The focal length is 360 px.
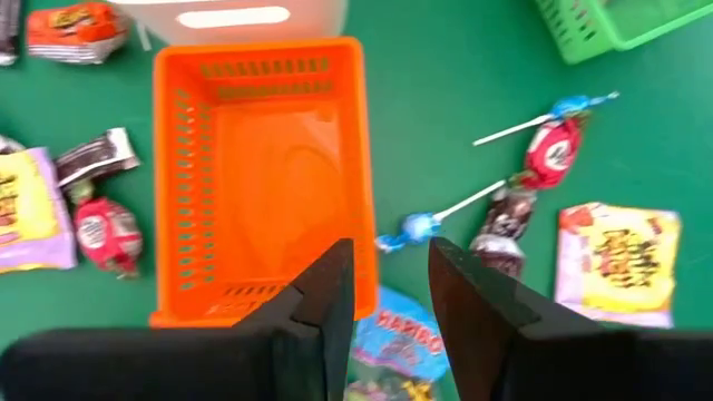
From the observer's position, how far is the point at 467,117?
25.6 cm

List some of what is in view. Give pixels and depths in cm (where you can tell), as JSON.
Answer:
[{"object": "orange mesh basket", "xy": [259, 178]}, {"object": "yellow packet", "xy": [619, 258], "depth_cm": 24.4}]

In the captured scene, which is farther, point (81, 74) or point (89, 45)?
point (81, 74)

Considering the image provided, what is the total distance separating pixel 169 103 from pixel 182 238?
7.6 centimetres

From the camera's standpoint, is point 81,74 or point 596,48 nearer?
point 596,48

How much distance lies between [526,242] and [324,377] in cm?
22.5

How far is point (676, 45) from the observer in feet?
0.87

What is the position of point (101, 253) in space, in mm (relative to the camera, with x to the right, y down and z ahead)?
(-159, 34, 227)

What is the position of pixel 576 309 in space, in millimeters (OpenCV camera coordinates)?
(150, 73, 242)

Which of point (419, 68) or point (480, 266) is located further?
point (419, 68)

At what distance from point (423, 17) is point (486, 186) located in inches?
5.13

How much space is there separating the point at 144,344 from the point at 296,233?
210mm

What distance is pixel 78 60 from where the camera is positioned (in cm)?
24.1

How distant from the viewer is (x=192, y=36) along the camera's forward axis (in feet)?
0.69

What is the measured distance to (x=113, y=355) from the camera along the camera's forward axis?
0.114 feet

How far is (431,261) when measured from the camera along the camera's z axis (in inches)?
4.03

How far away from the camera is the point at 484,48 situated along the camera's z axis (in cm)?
26.1

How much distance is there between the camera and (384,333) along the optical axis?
0.751ft
